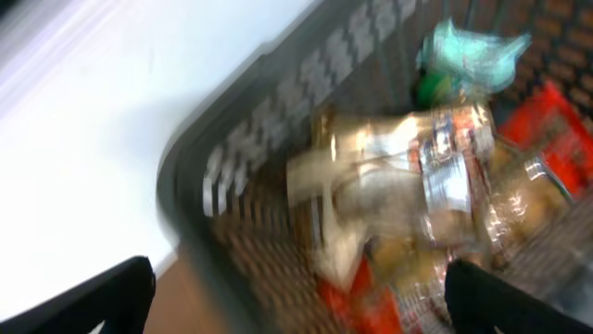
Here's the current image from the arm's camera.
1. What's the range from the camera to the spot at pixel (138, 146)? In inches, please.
Approximately 16.0 in
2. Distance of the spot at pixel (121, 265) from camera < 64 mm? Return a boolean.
False
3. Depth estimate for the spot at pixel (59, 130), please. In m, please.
Approximately 0.394 m
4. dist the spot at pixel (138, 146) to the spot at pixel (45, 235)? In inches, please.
Approximately 6.9 in
